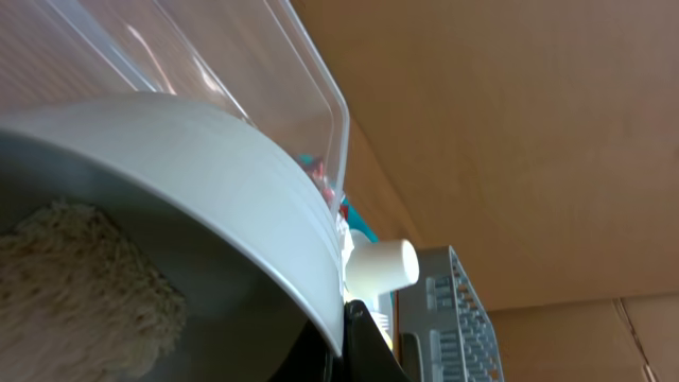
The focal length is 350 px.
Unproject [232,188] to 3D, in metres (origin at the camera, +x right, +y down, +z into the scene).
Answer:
(-0.021, -0.001, 0.067)

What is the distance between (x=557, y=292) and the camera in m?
1.085

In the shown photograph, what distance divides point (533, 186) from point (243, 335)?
784 millimetres

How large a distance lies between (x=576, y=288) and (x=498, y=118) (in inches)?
29.13

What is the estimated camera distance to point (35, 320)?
98 millimetres

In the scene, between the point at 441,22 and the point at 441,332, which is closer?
the point at 441,22

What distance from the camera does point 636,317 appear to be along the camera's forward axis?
1046mm

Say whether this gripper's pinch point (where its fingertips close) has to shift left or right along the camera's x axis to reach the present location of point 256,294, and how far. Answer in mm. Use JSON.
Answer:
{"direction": "left", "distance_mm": 29}

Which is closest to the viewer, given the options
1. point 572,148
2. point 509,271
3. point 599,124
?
point 599,124

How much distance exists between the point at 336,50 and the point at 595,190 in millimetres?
628

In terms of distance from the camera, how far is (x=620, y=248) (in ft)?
2.896

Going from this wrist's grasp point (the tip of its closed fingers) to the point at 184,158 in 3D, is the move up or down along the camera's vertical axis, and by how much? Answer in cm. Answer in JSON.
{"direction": "up", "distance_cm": 4.0}

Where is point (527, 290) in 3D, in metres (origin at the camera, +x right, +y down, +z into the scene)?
(0.600, 0.314, 1.094)

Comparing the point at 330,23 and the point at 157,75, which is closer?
the point at 157,75

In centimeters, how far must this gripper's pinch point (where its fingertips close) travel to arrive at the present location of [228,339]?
5.1

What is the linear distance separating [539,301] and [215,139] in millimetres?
1323

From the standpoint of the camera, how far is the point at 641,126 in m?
0.614

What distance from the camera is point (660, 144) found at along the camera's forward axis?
638 mm

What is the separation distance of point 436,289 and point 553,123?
0.372 m

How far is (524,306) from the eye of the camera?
3.859 feet

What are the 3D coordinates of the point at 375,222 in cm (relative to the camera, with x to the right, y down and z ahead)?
(6.3, 5.5, 62.5)

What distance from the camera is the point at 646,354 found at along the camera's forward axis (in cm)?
98.7

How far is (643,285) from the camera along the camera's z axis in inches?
39.55

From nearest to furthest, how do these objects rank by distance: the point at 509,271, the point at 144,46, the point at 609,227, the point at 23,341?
the point at 23,341
the point at 144,46
the point at 609,227
the point at 509,271

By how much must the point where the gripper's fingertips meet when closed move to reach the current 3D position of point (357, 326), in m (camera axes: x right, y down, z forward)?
(0.005, -0.005, -0.021)

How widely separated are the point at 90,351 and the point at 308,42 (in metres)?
0.268

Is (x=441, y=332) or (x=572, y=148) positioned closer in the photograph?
(x=441, y=332)
